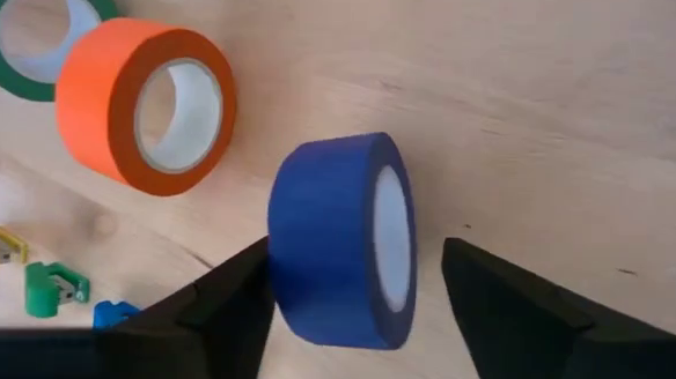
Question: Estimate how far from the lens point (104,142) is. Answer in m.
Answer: approx. 0.113 meters

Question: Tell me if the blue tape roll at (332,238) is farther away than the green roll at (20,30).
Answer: no

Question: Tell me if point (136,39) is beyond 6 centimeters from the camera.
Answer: yes

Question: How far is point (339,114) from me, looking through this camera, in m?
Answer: approx. 0.143 meters

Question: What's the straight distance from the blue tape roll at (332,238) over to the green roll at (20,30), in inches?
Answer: approx. 6.8 inches

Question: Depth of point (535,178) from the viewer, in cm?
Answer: approx. 12.0 centimeters

